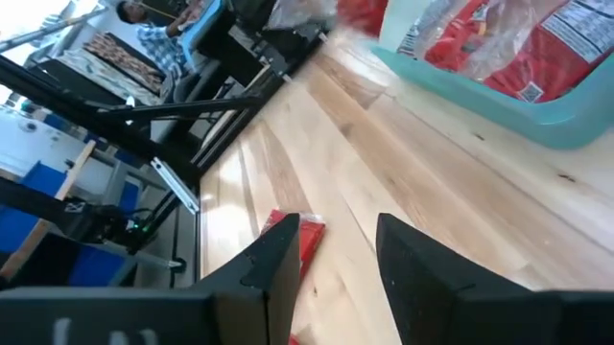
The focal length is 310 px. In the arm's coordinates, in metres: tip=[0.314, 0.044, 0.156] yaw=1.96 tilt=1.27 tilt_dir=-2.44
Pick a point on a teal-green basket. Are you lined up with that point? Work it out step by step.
Teal-green basket: pixel (563, 123)
Spot straight below the gripper: (512, 336)
Offset right in the image ≈ 0.086 m
Offset up in the image ≈ 0.092 m
Image right, in the arm's axes = (cos(yaw), sin(yaw)) = (cos(1.96), sin(1.96)) = (-0.379, 0.925)
Image up, in the arm's axes = (-sin(yaw), cos(yaw)) = (-0.925, -0.379)
Move = offset right × image right + offset up × image up = 0.086 × (-0.379, 0.925) + 0.092 × (-0.925, -0.379) = (-0.118, 0.045) m
New position = tip + move = (0.314, 0.044) + (-0.118, 0.045) = (0.196, 0.089) m
Length of the move = √((-0.118)² + 0.045²) = 0.126 m
Lined up (within 0.02 m)? 0.126 ≥ 0.02, so no
